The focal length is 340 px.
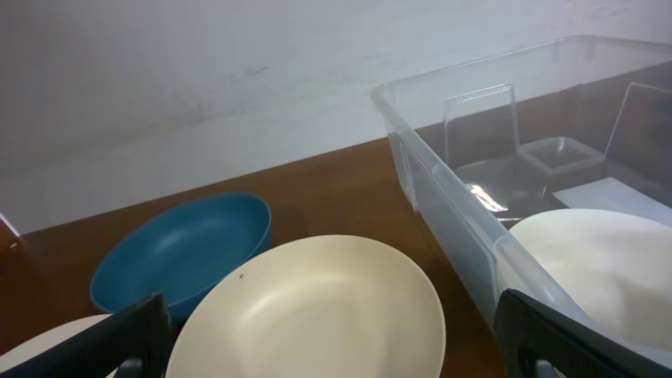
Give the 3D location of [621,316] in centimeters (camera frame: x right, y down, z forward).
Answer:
(18.9, 8.5, 22.5)

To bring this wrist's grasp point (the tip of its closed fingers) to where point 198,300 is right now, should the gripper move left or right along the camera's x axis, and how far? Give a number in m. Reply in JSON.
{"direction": "left", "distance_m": 0.127}

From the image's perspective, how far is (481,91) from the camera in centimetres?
43.4

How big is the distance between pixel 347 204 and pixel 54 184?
0.513 m

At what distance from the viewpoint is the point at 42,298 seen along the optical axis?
1.426 feet

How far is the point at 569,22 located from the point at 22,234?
1038mm

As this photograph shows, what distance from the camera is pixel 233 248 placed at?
16.98 inches

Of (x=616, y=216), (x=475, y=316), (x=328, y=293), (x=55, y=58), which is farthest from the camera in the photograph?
(x=55, y=58)

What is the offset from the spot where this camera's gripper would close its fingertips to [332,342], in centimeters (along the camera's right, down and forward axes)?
(-0.3, 9.4, 18.9)

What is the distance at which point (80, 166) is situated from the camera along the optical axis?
1.872ft

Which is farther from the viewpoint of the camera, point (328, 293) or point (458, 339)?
point (328, 293)

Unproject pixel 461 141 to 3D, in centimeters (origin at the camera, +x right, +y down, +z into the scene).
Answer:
(16.8, -6.6, 46.2)

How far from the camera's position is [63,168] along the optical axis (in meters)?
0.568

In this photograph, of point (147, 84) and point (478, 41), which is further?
point (478, 41)

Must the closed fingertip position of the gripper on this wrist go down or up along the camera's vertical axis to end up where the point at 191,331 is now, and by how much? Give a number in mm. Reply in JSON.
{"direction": "down", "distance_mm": 78}

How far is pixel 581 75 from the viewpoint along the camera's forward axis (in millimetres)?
419

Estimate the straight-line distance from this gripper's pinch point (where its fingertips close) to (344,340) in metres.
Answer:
0.209

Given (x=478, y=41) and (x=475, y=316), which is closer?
(x=475, y=316)

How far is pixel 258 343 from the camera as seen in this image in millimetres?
297

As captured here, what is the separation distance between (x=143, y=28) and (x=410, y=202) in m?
0.453

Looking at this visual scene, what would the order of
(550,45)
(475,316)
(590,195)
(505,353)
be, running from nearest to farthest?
1. (505,353)
2. (475,316)
3. (590,195)
4. (550,45)

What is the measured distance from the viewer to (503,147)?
474 mm

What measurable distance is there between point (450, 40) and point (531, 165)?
0.258m

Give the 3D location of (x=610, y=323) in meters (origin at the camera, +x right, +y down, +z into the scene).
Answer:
(0.183, 0.090, 0.226)

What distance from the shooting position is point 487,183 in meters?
0.426

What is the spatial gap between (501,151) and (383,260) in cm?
28.4

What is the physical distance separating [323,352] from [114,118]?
50.1cm
